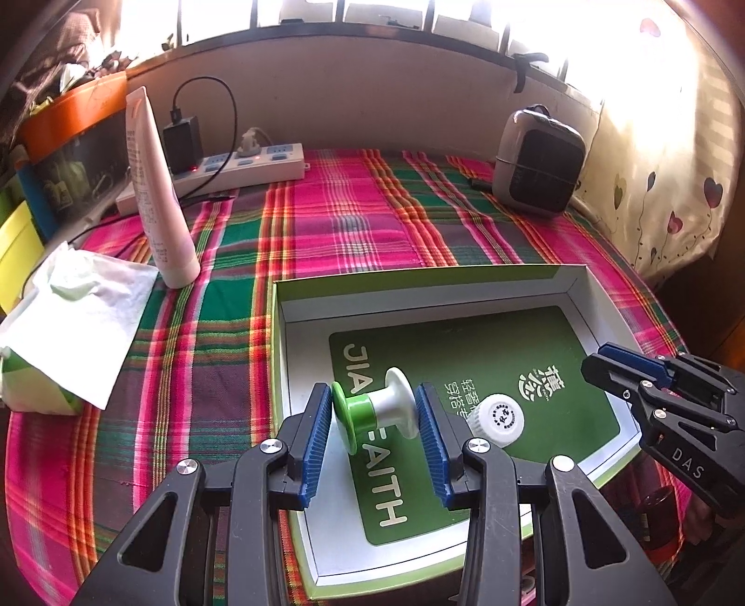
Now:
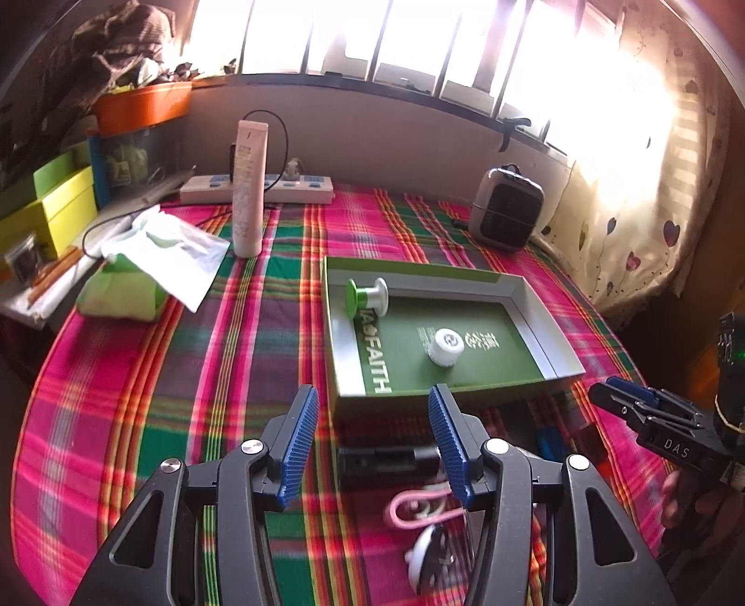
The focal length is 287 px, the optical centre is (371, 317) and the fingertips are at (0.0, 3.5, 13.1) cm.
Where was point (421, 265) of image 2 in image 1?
[441, 269]
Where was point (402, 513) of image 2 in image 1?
out of view
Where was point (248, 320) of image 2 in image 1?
[177, 407]
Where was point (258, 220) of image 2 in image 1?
[179, 235]
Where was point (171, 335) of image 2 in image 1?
[95, 435]
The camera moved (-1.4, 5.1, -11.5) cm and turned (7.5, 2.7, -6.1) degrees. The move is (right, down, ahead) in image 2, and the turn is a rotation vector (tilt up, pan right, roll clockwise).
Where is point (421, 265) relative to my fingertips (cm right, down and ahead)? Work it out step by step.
Same point in image 1: (441, 269)
Lens distortion: small
With the camera's turn undone = (441, 269) rotated by (-7.5, -2.7, 6.1) degrees = (429, 314)
Parallax in y = 314 - 265 = 49 px
Pixels from centre = 314 - 317 = -3 px
Depth = (focal length × move down - pixels from centre × move ahead) / parallax = (287 × 5.1 - (-3) × (-11.5)) / 49 = (1463.7 - 34.5) / 49 = 1429.2 / 49 = 29.2 cm
Right of the camera ≈ 5.2 cm
Down from the camera ≈ -5.4 cm
Offset = (right, down, depth) - fingertips = (5.2, -5.4, 29.2) - (0.0, 3.5, 13.1) = (5.2, -8.9, 16.1) cm
Between the fingers? no
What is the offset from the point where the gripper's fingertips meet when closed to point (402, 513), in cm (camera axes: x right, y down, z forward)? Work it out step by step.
Same point in image 1: out of view, so can't triangulate
Estimated depth ≈ 13.7 cm
Right of the camera ≈ 1.8 cm
Down from the camera ≈ 11.4 cm
Offset = (right, down, depth) - fingertips = (1.8, 11.4, 13.7) - (0.0, 3.5, 13.1) = (1.8, 7.9, 0.6) cm
Between the fingers? no
